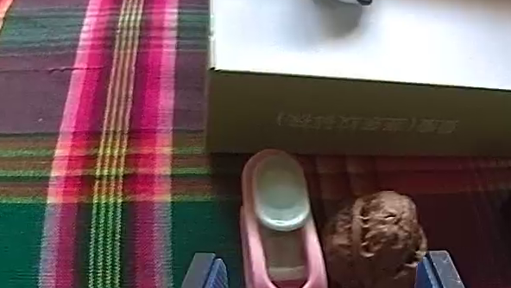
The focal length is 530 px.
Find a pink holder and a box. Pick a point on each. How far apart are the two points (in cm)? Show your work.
Pink holder: pixel (283, 262), depth ≈ 12.9 cm
Box: pixel (451, 63), depth ≈ 22.1 cm
Offset across the image ≈ 8.9 cm
Depth offset = 22.1 − 12.9 = 9.2 cm
Total distance = √(offset across the image² + depth offset²) = √(8.9² + 9.2²) = 12.8 cm
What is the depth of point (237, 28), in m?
0.21
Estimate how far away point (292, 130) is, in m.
0.16
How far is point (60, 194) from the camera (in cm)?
14.8
